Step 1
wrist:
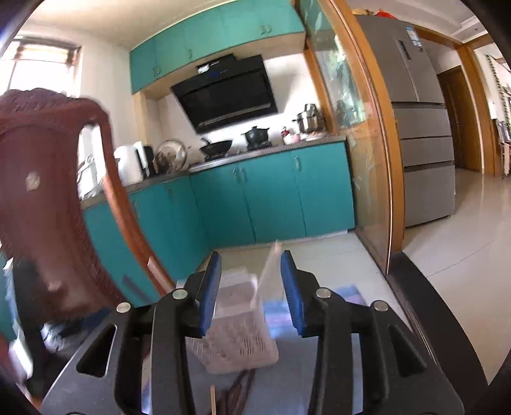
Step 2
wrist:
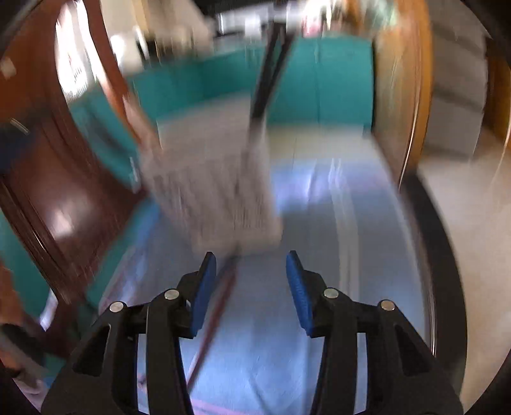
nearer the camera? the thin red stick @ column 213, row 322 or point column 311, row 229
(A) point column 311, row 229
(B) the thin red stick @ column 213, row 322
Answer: (B) the thin red stick @ column 213, row 322
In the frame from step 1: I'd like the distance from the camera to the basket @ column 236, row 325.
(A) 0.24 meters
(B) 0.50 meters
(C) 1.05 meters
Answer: (A) 0.24 meters
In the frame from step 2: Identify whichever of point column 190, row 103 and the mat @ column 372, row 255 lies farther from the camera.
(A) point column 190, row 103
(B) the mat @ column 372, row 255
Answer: (A) point column 190, row 103
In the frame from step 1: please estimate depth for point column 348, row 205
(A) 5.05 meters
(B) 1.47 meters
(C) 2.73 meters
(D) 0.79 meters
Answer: (B) 1.47 meters
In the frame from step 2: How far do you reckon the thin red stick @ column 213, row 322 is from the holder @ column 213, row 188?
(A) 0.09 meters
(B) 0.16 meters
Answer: (B) 0.16 meters
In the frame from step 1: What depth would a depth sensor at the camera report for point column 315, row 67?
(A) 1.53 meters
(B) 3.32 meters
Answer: (A) 1.53 meters
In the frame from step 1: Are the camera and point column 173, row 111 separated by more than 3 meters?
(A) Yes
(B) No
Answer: (B) No
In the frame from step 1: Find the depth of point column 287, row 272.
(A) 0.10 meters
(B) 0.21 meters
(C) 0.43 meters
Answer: (A) 0.10 meters
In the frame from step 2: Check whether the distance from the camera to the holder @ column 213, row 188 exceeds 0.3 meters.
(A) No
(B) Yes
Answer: (A) No
